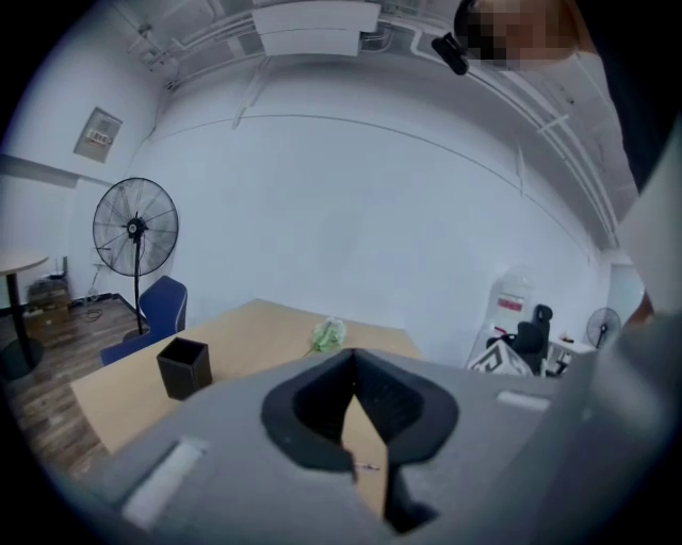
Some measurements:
camera-to-point (318, 164) distance = 1.030 m.
point (225, 290) depth (from camera) = 1.041 m.
sensor-to-point (424, 274) distance = 1.065 m.
Distance (point (380, 153), point (318, 164)) = 0.476 m.
depth reading for point (380, 153) = 1.038 m.
depth at point (441, 163) = 1.046 m.
